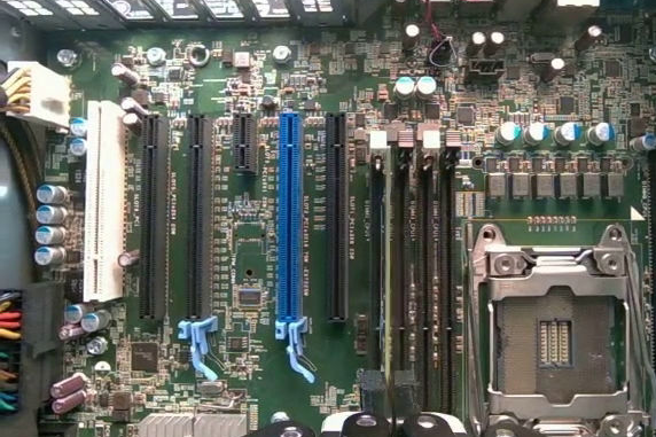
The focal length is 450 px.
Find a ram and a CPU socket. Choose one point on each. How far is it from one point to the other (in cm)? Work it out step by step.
Ram: at (387, 273), depth ≈ 19.8 cm
CPU socket: at (555, 333), depth ≈ 19.8 cm
Difference across the image ≈ 7.9 cm
Depth difference = 19.8 − 19.8 = 0.0 cm
Total distance = √(difference across the image² + depth difference²) = √(7.9² + 0.0²) = 7.9 cm
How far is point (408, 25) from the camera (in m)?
0.196
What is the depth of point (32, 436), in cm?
17.8
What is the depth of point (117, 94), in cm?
20.9
